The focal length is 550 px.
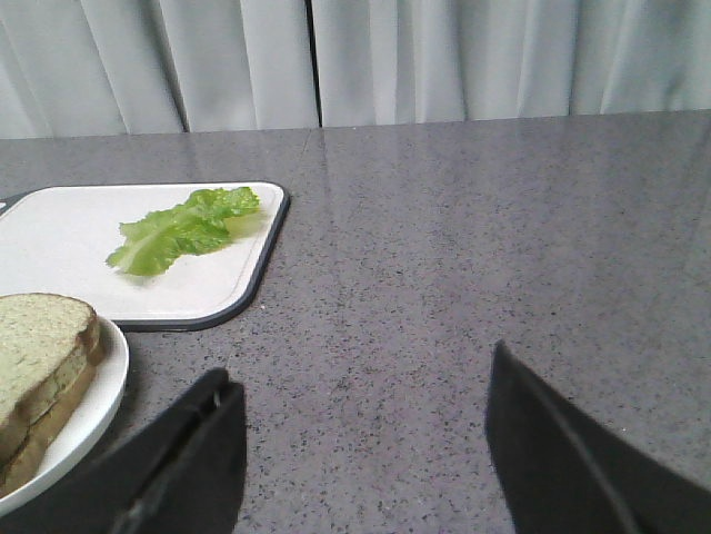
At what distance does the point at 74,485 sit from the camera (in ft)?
0.241

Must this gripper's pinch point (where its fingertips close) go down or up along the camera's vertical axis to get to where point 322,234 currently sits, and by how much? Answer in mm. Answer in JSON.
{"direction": "up", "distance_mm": 51}

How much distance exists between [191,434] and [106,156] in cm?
73.4

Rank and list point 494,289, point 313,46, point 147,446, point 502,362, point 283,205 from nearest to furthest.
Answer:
1. point 147,446
2. point 502,362
3. point 494,289
4. point 283,205
5. point 313,46

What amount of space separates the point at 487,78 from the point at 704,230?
350 millimetres

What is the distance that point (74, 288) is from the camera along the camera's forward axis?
471mm

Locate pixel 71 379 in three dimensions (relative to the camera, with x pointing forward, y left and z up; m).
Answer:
(0.350, 0.178, -0.080)

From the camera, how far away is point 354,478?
30.5 centimetres

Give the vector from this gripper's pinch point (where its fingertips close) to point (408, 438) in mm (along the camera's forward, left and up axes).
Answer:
(208, -30, -77)

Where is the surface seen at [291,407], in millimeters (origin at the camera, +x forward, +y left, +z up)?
(350, 39, -98)

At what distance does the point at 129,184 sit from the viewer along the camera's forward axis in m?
0.655

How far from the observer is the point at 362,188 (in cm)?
60.5

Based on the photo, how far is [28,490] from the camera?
0.298 m

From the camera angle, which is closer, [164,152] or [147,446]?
[147,446]

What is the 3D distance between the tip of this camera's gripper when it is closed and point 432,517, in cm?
20.0

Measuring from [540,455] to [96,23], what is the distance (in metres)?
0.789

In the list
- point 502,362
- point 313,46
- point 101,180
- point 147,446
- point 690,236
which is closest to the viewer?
point 147,446

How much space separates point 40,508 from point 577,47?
30.28 inches

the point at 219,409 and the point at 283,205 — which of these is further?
the point at 283,205

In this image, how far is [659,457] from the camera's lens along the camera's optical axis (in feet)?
0.995

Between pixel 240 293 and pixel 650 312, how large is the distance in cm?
31.1

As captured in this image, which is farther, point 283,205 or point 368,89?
point 368,89

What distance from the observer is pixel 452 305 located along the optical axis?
424mm

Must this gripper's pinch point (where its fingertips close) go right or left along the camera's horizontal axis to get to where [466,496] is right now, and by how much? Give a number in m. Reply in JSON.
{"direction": "right", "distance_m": 0.057}

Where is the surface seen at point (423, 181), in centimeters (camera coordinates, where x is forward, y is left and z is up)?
(60.7, -8.0, 8.0)

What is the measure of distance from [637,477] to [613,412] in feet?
0.963

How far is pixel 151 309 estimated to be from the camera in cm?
43.6
